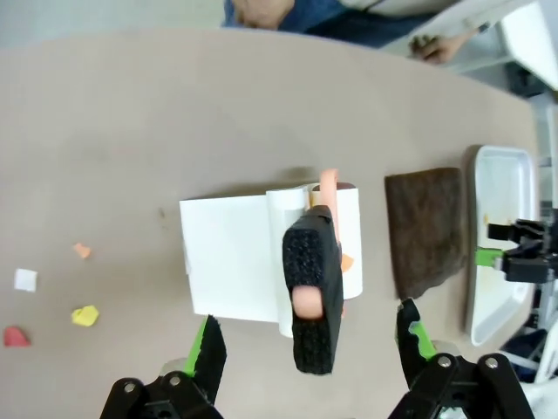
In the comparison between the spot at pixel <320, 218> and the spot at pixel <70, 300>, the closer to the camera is the spot at pixel <320, 218>.
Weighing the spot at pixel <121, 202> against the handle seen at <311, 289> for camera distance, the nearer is the handle seen at <311, 289>.
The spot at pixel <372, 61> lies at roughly 350 millimetres from the camera.
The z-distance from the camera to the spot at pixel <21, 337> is 198 millimetres.
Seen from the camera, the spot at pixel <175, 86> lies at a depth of 253 millimetres.
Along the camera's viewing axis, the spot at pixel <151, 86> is 243 millimetres out.
